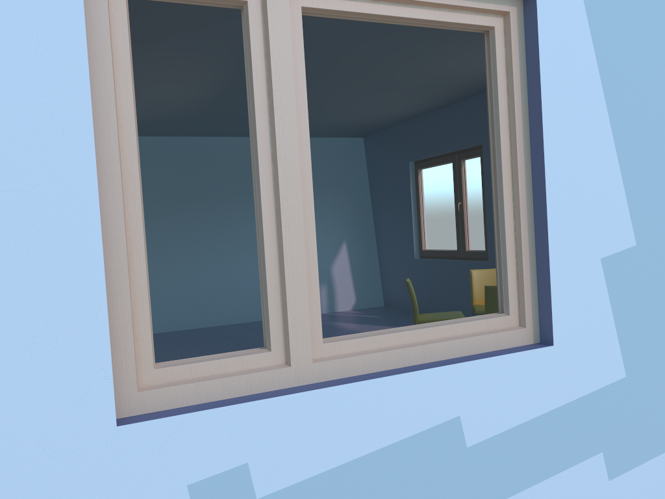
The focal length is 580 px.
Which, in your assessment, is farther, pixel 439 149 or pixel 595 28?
pixel 439 149

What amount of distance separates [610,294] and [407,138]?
18.2 feet

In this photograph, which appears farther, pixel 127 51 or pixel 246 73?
pixel 246 73

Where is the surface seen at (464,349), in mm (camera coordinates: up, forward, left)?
(-346, 1988, -454)

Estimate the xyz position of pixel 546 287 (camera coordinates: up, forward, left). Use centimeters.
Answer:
(-14, 208, -77)

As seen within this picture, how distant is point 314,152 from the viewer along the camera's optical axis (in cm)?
826

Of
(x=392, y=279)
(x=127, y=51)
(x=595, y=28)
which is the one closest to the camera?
(x=127, y=51)

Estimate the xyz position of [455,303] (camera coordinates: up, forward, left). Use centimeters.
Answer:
(-64, 679, -145)

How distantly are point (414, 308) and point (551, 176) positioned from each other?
286cm

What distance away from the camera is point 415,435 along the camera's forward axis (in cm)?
183

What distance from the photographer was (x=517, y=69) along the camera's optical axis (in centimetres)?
207

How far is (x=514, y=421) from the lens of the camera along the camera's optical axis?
2.00m

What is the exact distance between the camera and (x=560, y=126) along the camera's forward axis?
6.79 ft

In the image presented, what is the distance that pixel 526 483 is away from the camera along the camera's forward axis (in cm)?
202

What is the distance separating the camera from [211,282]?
7.50 meters

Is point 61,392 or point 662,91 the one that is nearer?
point 61,392

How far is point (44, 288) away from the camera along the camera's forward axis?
1402 mm

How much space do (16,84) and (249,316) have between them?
6450 mm

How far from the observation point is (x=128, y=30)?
1.57 meters

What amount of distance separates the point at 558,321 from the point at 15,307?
1724mm

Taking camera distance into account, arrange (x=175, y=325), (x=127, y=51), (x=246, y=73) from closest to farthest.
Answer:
(x=127, y=51), (x=246, y=73), (x=175, y=325)

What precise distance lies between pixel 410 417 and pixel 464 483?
12.7 inches

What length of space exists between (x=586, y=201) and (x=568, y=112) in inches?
13.0
